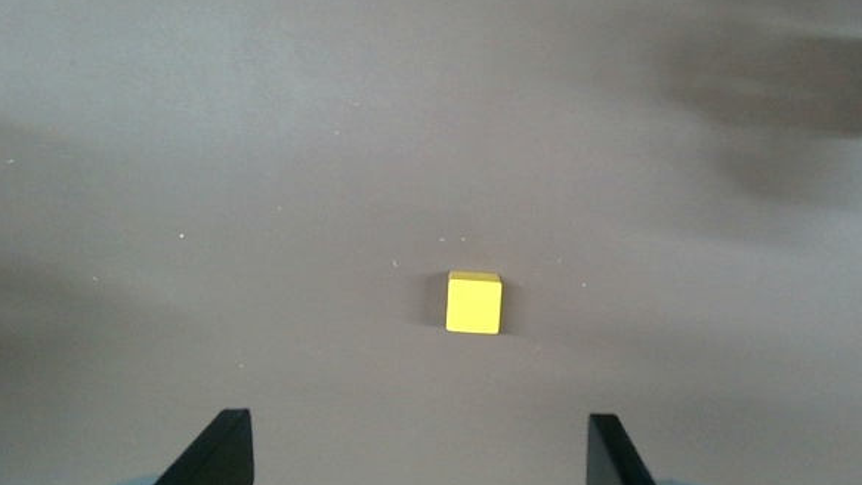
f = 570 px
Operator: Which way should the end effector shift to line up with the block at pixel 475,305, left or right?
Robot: right
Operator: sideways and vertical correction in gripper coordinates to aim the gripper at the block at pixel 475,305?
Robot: Right by 2.5 cm, then down by 6.3 cm
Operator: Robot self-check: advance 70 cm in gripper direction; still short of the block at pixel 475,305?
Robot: Nope
